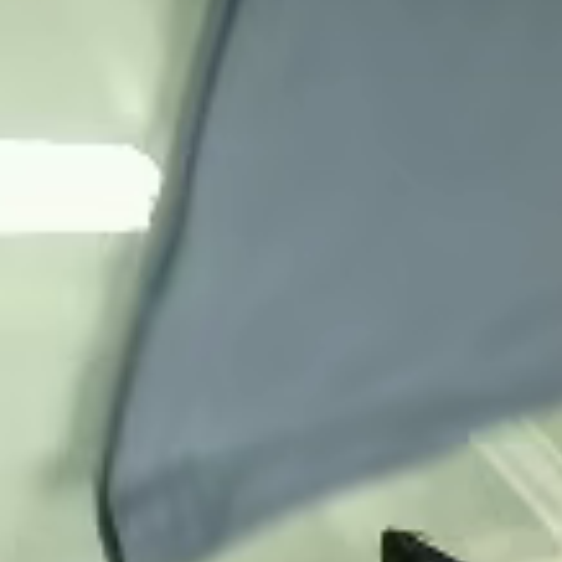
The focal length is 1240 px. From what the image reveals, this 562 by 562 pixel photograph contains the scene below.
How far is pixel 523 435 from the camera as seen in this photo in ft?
1.175

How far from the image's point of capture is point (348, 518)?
13.23 inches

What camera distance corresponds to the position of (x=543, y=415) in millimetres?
356

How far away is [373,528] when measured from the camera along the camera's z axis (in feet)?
1.140

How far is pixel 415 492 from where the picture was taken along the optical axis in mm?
346

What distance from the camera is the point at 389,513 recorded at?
34.7cm
